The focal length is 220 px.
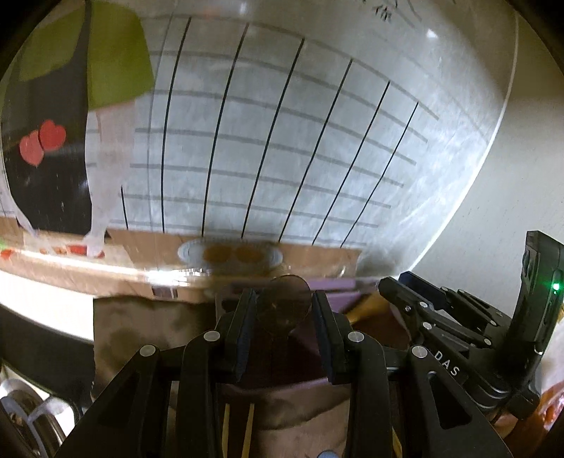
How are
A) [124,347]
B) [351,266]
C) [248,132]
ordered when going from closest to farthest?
1. [248,132]
2. [124,347]
3. [351,266]

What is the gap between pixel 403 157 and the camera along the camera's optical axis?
0.190 meters

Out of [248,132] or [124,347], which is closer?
[248,132]

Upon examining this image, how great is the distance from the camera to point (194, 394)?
0.160 feet

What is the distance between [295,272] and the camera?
0.897 ft

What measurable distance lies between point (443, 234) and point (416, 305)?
0.239m

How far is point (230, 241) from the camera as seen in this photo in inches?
8.67

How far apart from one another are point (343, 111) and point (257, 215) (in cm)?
12.2

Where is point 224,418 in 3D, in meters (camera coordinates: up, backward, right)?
(-0.186, -0.160, -0.061)

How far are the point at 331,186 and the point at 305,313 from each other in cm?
12.8

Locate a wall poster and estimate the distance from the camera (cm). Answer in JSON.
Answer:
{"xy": [282, 140], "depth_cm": 16.0}

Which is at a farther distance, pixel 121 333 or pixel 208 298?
pixel 208 298

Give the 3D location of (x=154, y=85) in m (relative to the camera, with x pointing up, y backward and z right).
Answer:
(0.108, -0.104, -0.091)

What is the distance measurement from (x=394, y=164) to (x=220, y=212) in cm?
18.1

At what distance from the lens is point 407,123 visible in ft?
0.535

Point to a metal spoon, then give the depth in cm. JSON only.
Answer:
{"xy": [283, 297], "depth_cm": 12.3}

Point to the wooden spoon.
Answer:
[366,307]

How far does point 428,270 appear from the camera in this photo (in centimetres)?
31.4

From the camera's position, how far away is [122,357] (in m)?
0.161

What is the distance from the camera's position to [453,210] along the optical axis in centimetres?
26.9

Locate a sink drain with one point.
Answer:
[21,415]

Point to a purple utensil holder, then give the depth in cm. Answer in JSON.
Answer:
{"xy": [338, 283], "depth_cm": 22.0}
